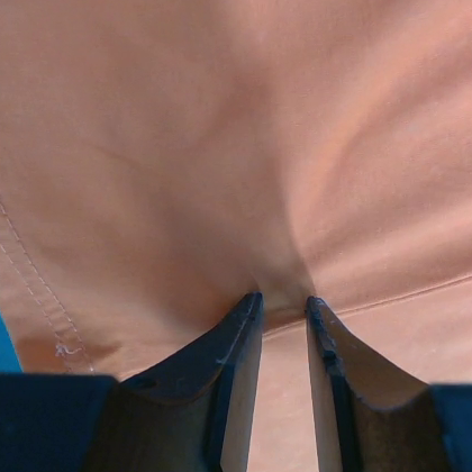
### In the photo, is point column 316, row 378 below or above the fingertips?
below

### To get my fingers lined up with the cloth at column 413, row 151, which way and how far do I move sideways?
4.0 cm right

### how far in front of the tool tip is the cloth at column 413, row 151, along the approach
2.8 cm

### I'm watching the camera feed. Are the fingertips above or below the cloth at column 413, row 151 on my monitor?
below

